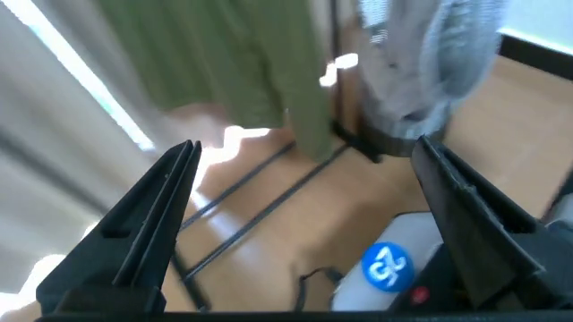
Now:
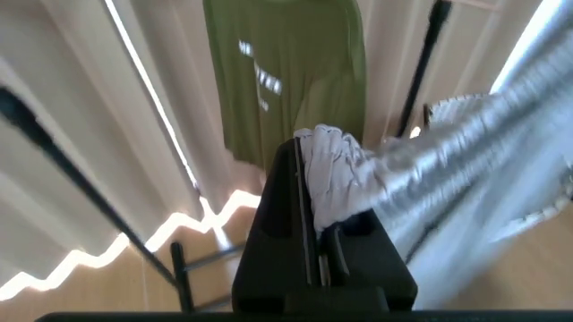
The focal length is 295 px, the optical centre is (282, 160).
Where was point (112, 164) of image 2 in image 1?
[40, 142]
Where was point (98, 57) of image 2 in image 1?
out of view
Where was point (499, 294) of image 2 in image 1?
[472, 158]
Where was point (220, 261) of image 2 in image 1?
[201, 220]
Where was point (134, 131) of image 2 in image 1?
[49, 94]
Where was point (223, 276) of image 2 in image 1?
[209, 234]
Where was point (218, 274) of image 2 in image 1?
[203, 232]
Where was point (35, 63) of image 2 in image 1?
out of view
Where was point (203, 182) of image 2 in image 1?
[155, 144]
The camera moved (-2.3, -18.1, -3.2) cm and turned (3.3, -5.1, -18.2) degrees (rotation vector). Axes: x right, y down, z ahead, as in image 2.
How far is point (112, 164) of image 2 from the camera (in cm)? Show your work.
In image 1: (40, 142)
Lens distortion: small
Corrected for the turn = (40, 142) rotated by (-3.3, 5.1, 18.2) degrees = (96, 94)
Disparity in y = 94 − 164 = -70 px
Pixels from centre = 94 − 160 = -66 px
Depth = (focal length × move down − pixels from centre × move ahead) ÷ disparity = (295 × (-18.1) − (-66) × (-3.2)) ÷ (-70) = (-5339.5 − 211.2) ÷ (-70) = -5550.7 ÷ (-70) = 79.3 cm
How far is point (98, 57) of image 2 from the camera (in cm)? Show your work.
In image 1: out of view, so can't triangulate
Depth ≈ 59.0 cm
